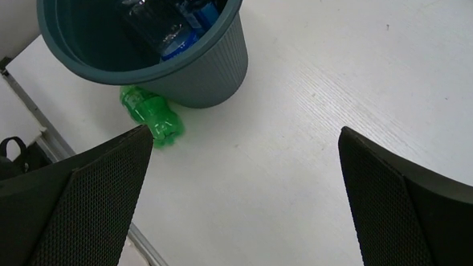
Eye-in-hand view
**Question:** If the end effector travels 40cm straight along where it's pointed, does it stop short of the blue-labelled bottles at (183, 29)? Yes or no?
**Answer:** No

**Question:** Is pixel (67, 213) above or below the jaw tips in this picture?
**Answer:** Below

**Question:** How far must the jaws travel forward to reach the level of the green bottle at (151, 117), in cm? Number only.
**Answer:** 20.4

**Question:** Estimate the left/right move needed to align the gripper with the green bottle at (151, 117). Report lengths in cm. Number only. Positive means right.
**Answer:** -16.1

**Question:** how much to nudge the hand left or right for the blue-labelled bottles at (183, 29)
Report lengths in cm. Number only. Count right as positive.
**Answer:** -9.9

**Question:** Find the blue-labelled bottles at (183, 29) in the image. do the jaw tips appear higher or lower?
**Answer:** Lower

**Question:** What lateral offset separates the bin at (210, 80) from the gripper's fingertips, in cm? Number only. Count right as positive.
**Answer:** -5.5

